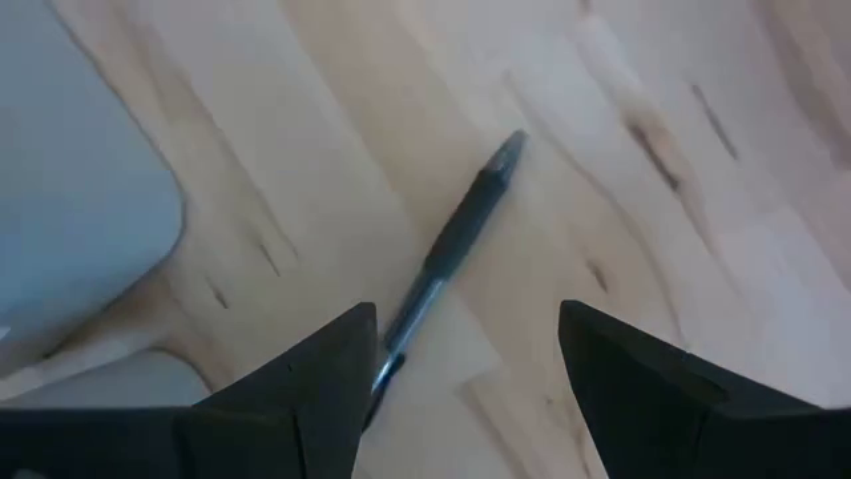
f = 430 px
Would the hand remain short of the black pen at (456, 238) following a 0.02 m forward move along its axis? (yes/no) Yes
